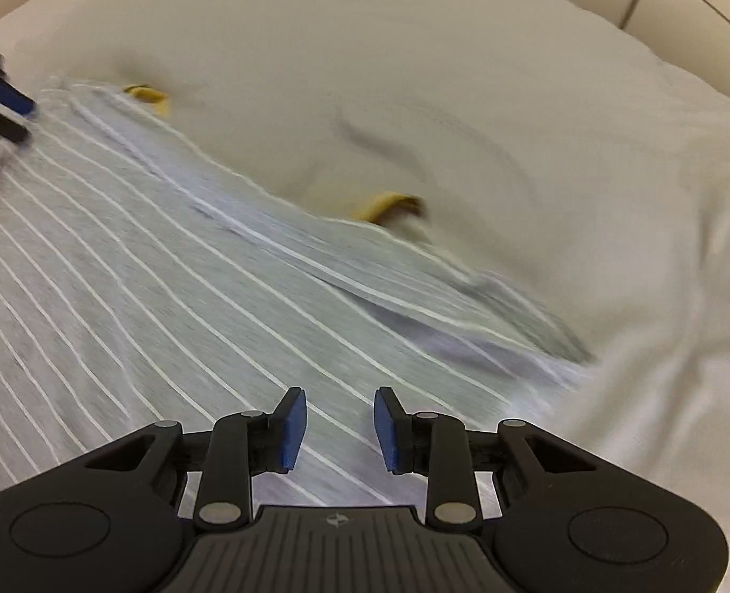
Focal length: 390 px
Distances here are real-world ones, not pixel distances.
The direct distance between pixel (435,98) and pixel (69,406) works out to 33.2 cm.
From pixel (114,236) to pixel (459,247) it is 21.2 cm.
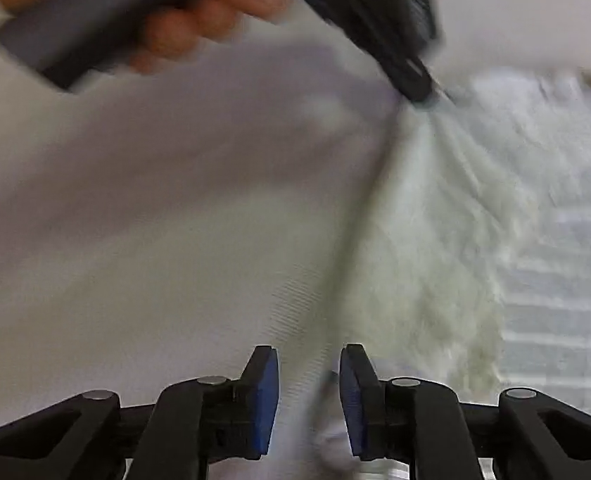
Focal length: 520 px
The direct distance between pixel (58,24) and pixel (240,256) works out to 13.3 cm.
From pixel (224,393) to pixel (248,478) it is 10.0 cm.
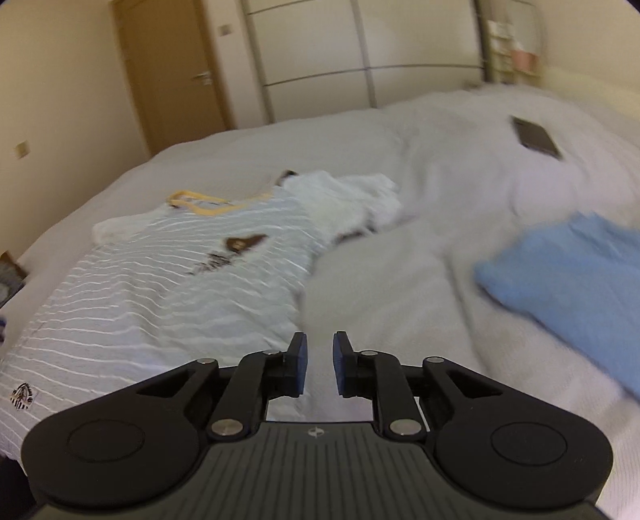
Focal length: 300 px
The direct distance between pixel (473,273) and pixel (347,103) works out to 231.9 cm.
From pixel (128,74) to pixel (326,104) it is 195.3 cm.
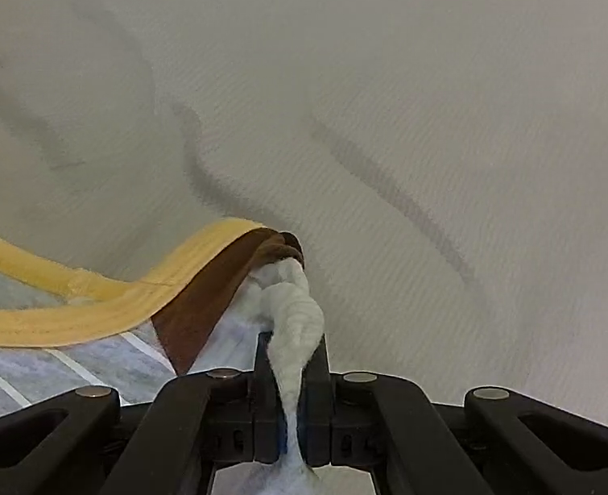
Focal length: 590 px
The direct distance between pixel (427,276) and pixel (85,158) works out to 16.2 cm.
From pixel (150,130) to pixel (429,482) it is 24.3 cm.
